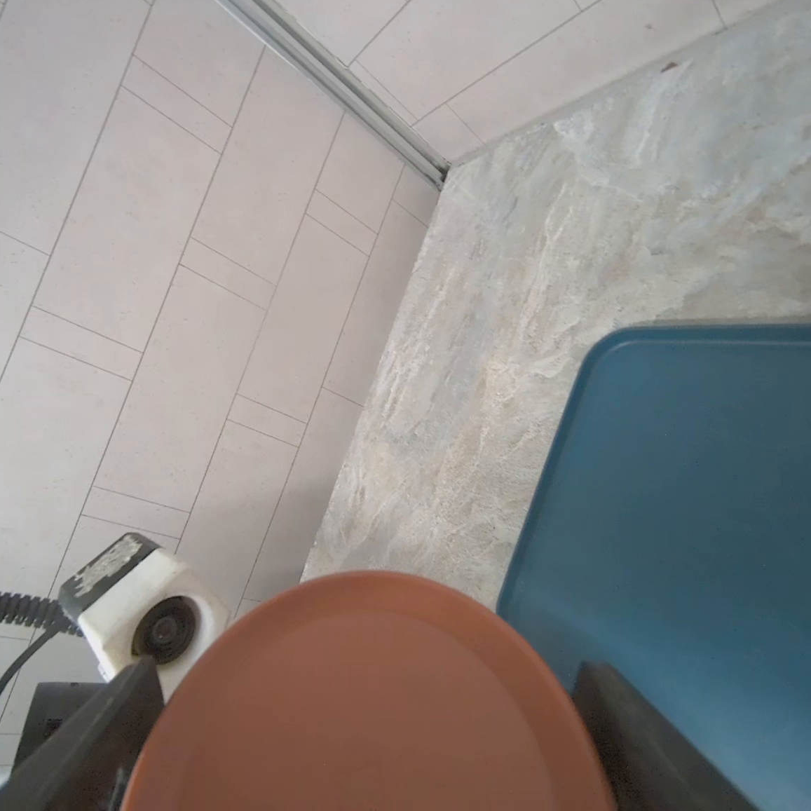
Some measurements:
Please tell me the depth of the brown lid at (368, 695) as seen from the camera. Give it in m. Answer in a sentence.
The distance from the camera to the brown lid at (368, 695) is 0.078 metres.
